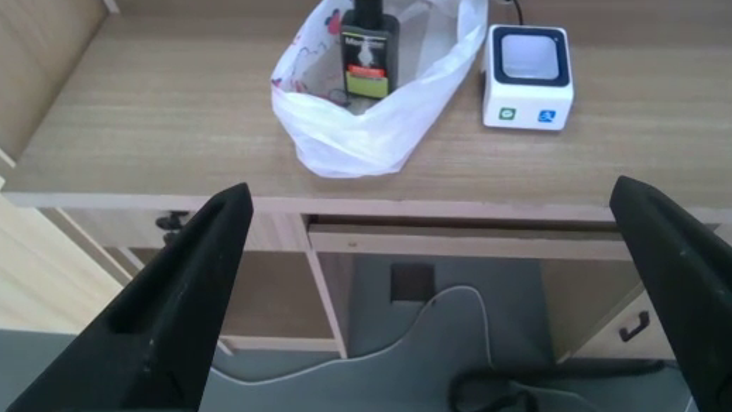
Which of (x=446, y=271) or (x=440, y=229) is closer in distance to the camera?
(x=440, y=229)

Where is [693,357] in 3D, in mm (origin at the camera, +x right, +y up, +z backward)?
(65, -30, -91)

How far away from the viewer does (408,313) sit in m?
1.115

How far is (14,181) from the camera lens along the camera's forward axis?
20.22 inches

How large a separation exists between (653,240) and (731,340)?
3.1 centimetres

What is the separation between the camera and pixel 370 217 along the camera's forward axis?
0.560 m

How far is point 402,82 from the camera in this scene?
57.6 centimetres

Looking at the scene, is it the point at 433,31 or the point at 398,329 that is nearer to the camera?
the point at 433,31

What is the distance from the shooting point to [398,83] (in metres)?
0.576

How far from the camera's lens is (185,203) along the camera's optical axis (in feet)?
1.637

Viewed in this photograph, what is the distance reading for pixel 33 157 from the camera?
0.529m

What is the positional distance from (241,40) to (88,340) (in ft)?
2.027

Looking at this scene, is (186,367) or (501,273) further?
(501,273)

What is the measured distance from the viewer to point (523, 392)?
3.246ft

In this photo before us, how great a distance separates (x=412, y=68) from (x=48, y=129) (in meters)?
0.429

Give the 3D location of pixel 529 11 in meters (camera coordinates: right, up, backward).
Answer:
(0.229, 0.271, -0.658)

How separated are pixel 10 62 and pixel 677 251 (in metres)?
0.665
